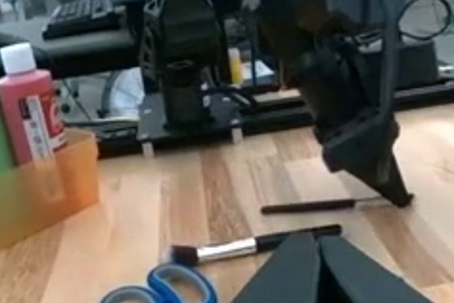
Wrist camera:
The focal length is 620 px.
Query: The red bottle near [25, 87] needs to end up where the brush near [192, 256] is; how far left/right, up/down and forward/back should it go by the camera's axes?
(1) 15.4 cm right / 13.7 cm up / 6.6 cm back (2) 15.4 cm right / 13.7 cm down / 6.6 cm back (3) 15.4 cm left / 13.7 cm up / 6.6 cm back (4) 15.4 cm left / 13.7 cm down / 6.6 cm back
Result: (2)
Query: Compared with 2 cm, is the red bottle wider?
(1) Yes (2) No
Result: (1)
